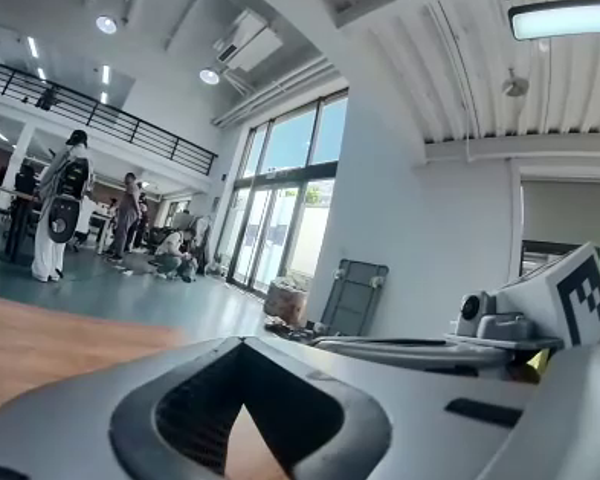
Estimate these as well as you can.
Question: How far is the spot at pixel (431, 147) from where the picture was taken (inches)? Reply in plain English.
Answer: Looking through the camera, the spot at pixel (431, 147) is about 107.7 inches away.

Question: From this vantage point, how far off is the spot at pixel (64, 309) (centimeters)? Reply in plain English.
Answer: The depth of the spot at pixel (64, 309) is 124.5 centimeters.

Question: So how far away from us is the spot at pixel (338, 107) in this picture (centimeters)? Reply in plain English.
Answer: The spot at pixel (338, 107) sits 446.2 centimeters from the camera.

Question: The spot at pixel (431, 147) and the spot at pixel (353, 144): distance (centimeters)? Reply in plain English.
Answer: Measured point to point, the spot at pixel (431, 147) and the spot at pixel (353, 144) are 125.8 centimeters apart.

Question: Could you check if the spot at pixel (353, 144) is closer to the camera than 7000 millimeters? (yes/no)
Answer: Yes.

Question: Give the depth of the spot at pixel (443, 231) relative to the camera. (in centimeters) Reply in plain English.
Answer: Along the camera's viewing axis, the spot at pixel (443, 231) is 260.5 centimeters out.

